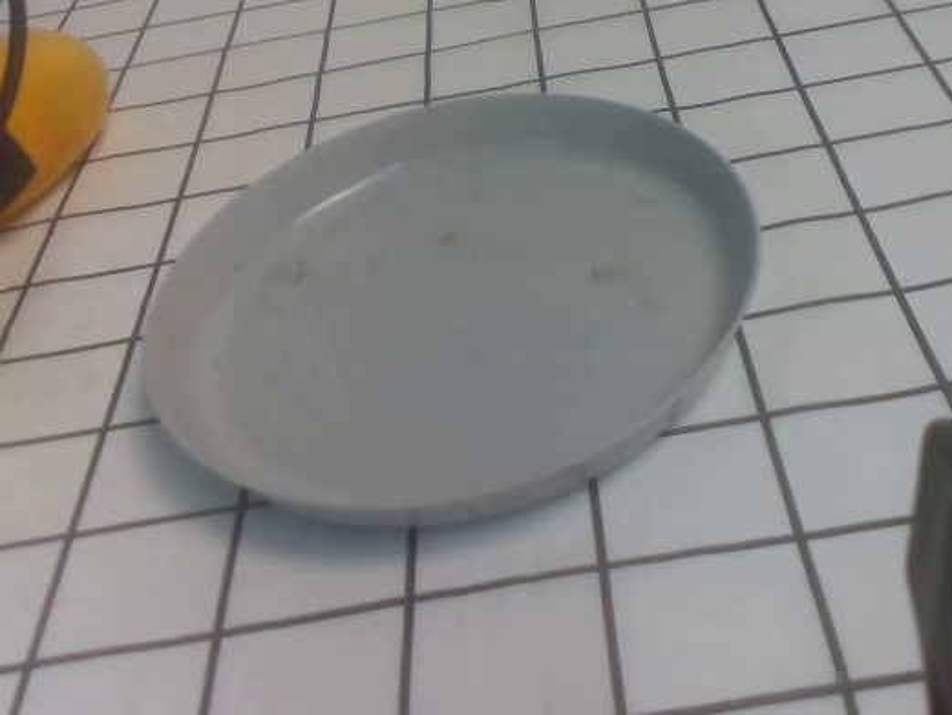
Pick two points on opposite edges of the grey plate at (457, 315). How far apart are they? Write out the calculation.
Physical size ~ 19.4 cm
Edge pixels: (147, 389), (758, 236)
Size in pixels = sqrt((758 - 147)**2 + (389 - 236)**2) = 630 px
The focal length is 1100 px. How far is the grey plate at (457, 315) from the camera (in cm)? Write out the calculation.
Distance = focal length * physical size / size in pixels = 1100 * 19.4 / 630 = 33.9 cm
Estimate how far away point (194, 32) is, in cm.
59.3
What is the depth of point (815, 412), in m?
0.31
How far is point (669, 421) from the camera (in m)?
0.31
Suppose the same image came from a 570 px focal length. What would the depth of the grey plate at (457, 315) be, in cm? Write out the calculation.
Distance = focal length * physical size / size in pixels = 570 * 19.4 / 630 = 17.6 cm
